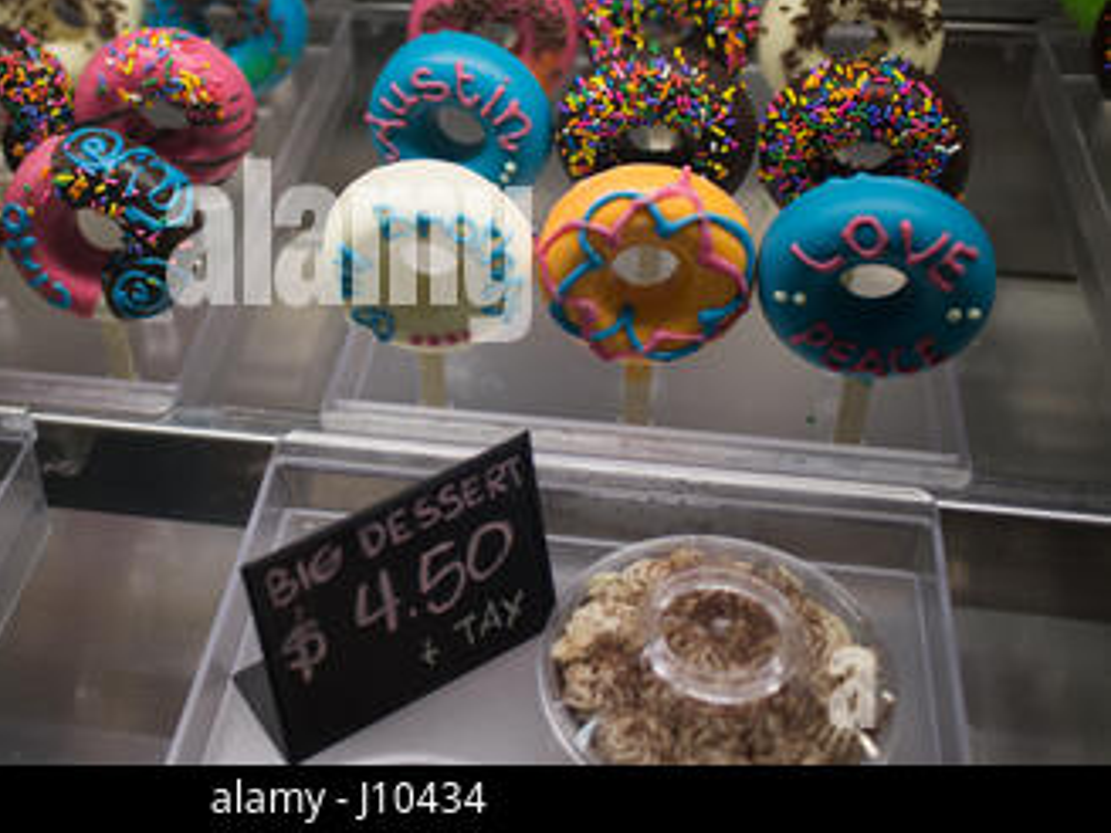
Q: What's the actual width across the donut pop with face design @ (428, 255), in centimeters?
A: 7.3 centimeters.
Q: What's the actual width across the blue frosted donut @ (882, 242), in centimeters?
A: 7.7 centimeters.
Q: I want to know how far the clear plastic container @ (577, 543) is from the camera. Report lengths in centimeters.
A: 76.5 centimeters.
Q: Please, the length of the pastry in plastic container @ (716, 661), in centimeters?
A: 10.8 centimeters.
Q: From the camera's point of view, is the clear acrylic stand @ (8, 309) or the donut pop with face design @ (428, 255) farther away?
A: The clear acrylic stand.
